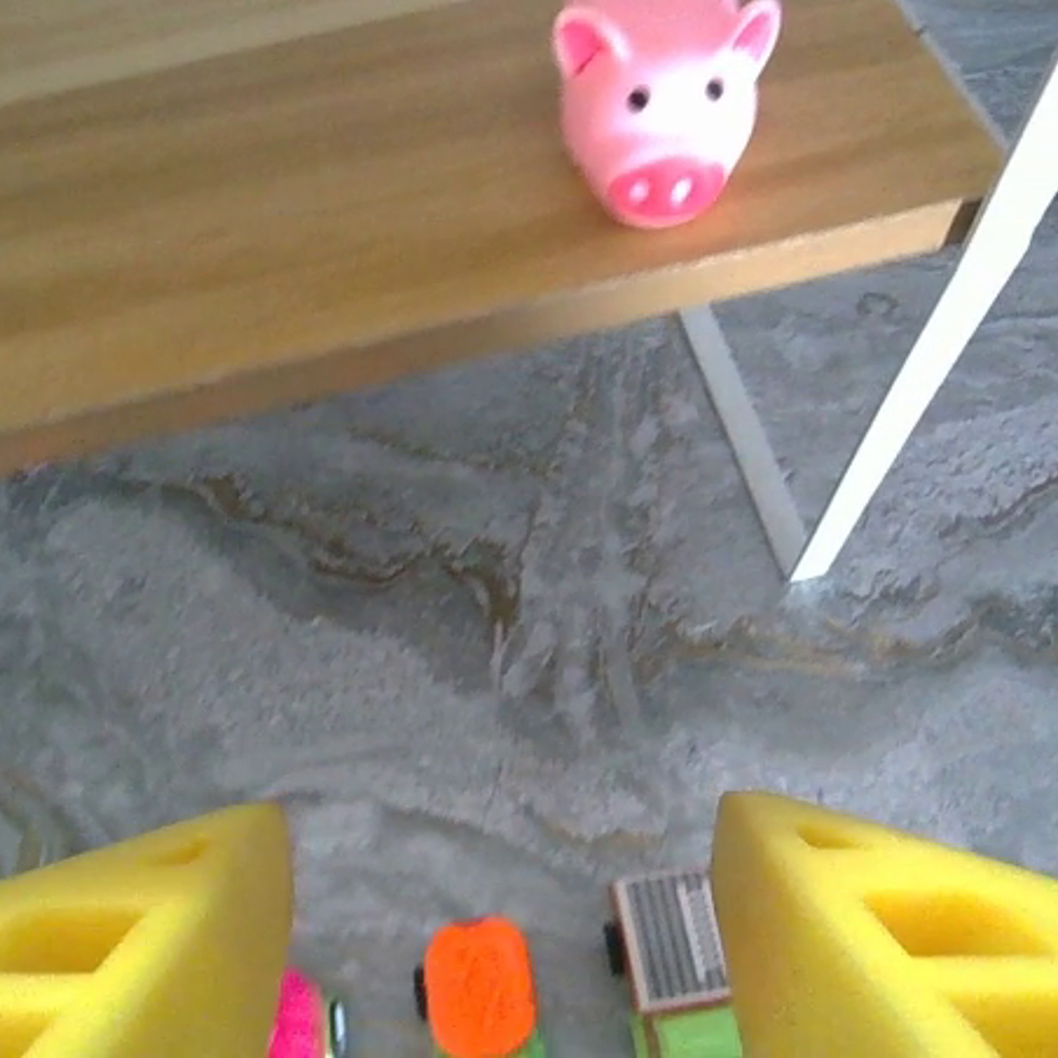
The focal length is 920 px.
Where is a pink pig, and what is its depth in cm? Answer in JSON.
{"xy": [658, 50], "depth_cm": 13.4}
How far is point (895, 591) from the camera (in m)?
0.285
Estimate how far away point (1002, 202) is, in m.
0.144
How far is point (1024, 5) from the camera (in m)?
0.407
